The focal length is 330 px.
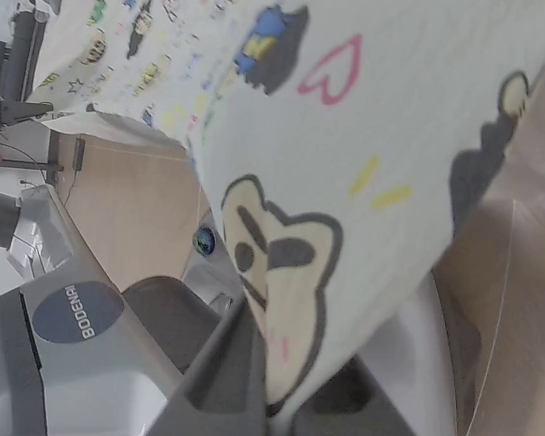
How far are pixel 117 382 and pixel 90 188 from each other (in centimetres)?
189.1

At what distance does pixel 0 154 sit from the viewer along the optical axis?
2.09 metres

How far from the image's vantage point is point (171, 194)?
112.6 cm

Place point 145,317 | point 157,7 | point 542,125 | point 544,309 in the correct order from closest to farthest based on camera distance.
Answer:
point 542,125 → point 157,7 → point 145,317 → point 544,309

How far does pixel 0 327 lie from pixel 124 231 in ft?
4.21

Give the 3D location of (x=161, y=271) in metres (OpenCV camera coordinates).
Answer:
(-0.398, 0.208, 1.201)

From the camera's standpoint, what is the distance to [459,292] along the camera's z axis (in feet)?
1.67

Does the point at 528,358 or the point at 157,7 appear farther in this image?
the point at 528,358

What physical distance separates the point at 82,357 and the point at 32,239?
315 mm

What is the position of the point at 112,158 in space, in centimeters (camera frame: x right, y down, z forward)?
(-81.2, -26.7, 155.1)

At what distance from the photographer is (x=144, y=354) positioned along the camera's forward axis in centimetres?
22.0

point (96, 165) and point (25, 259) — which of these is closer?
point (25, 259)

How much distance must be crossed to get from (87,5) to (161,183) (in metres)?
0.72

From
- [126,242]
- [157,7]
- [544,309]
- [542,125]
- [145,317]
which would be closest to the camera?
[542,125]

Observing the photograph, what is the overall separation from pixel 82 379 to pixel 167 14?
0.30 meters

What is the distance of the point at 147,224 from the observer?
1.26 meters

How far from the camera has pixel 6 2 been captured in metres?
1.70

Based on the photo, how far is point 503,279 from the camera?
1.509 ft

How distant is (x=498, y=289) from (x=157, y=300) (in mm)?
482

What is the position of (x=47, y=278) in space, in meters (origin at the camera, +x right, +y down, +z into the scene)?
(-0.211, 0.069, 0.287)

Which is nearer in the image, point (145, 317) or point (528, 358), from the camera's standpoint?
point (145, 317)

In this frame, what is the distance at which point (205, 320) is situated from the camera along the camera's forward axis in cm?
35.5

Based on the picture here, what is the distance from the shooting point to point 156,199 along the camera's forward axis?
3.963 ft
